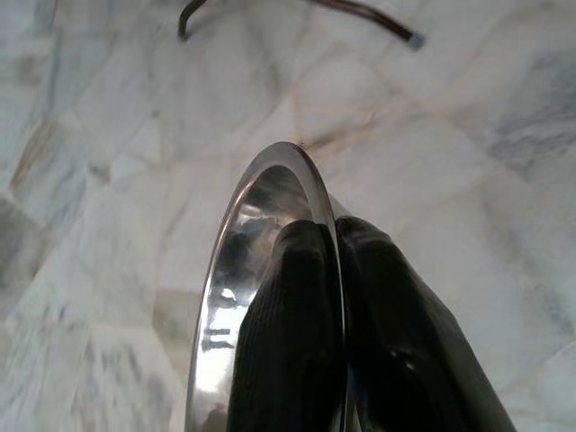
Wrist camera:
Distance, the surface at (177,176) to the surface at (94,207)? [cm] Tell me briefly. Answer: The distance of the surface at (177,176) from the surface at (94,207) is about 30.3 centimetres.
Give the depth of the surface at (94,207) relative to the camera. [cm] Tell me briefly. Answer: The camera is separated from the surface at (94,207) by 102.1 centimetres.
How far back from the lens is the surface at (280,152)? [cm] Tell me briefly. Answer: The surface at (280,152) sits 15.1 centimetres from the camera.
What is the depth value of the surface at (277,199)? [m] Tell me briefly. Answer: From the viewpoint of this photo, the surface at (277,199) is 0.178 metres away.
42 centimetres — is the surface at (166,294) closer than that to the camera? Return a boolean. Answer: false
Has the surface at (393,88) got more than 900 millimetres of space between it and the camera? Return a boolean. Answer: false
